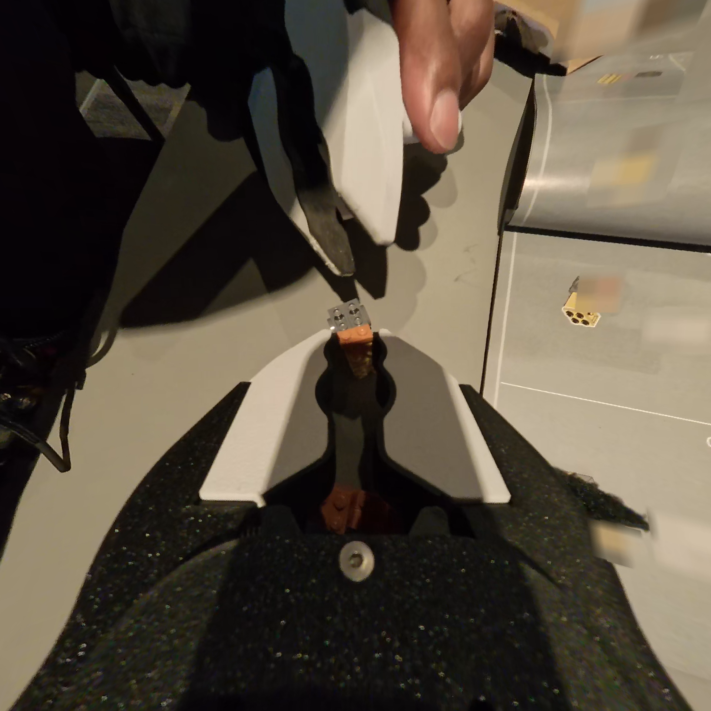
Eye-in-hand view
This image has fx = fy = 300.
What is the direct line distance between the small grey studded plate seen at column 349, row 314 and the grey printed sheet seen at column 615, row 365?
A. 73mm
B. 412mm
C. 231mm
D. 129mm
D
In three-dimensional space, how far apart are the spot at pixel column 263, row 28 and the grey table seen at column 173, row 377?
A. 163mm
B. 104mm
A
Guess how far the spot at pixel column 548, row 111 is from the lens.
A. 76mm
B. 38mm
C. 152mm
C
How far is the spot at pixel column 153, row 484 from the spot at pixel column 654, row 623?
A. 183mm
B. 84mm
A
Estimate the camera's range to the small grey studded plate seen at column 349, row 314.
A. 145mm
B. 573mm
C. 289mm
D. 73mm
A
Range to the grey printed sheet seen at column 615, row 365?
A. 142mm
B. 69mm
A
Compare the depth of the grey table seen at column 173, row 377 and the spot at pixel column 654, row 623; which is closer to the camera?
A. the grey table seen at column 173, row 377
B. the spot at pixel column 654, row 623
B
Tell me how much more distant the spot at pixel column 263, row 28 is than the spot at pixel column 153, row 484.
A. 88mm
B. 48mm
B
